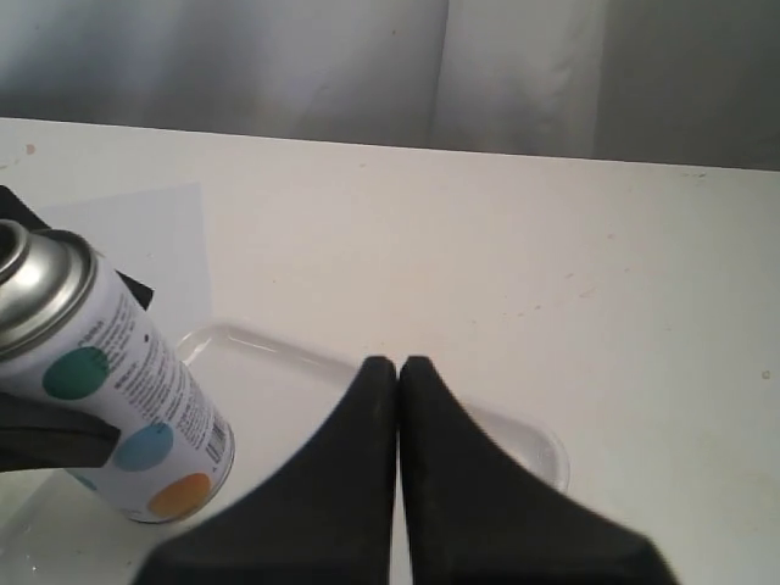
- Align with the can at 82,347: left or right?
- Confirmed: left.
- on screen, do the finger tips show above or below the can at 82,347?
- In the picture, the finger tips are below the can at 82,347.
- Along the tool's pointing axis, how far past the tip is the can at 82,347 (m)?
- Around 0.071 meters forward.
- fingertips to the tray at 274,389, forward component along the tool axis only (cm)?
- 23.2 centimeters from the fingertips.
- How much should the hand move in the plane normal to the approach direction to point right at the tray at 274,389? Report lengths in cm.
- You'd move 7.1 centimeters to the left and 13.3 centimeters down.
